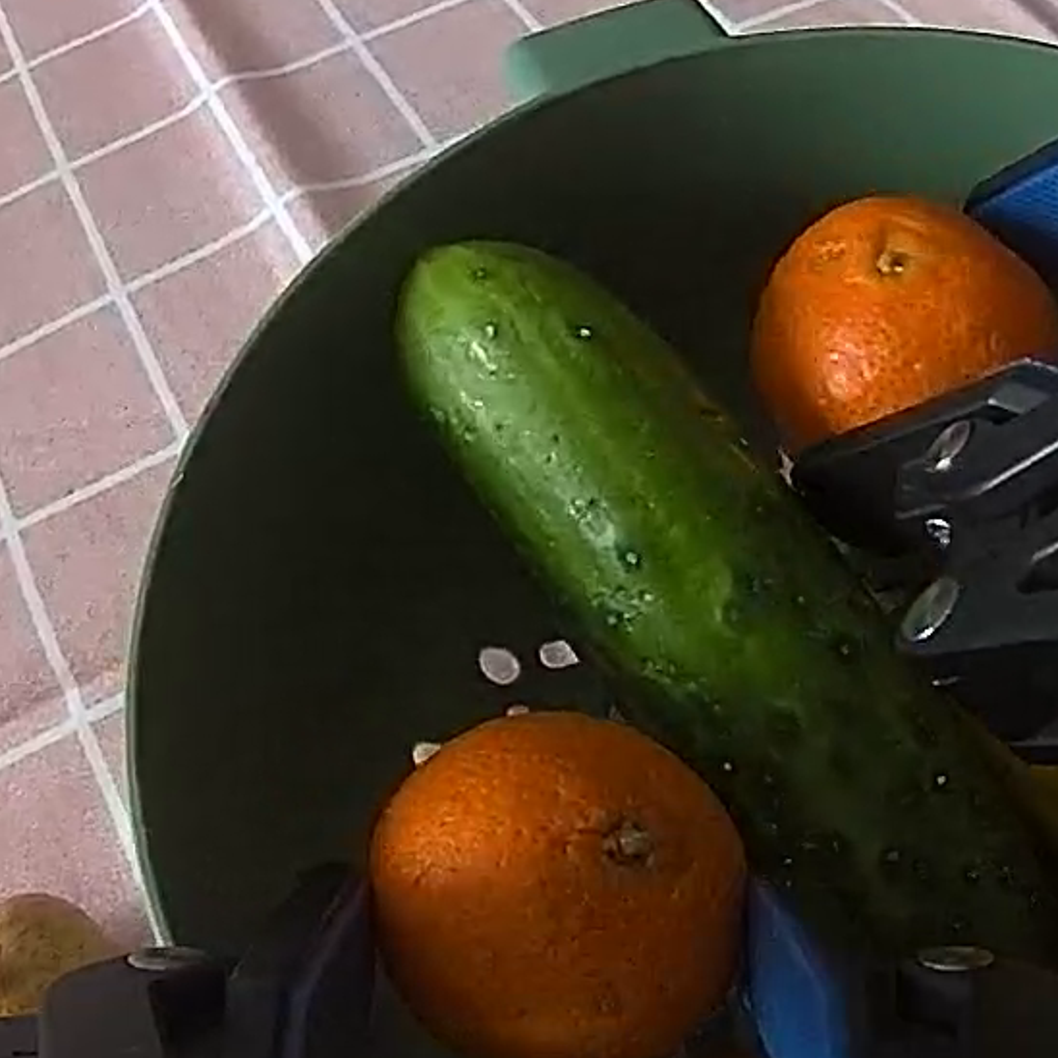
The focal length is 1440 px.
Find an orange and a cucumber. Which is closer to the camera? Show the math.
Orange: pixel (562, 875), depth ≈ 13.6 cm
Cucumber: pixel (713, 597), depth ≈ 17.2 cm
Depths: 13.6 < 17.2
Closer: orange
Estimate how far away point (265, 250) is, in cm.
29.1
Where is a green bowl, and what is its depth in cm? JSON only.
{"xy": [336, 614], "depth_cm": 18.9}
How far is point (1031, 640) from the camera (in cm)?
11.5
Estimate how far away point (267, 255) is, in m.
0.290
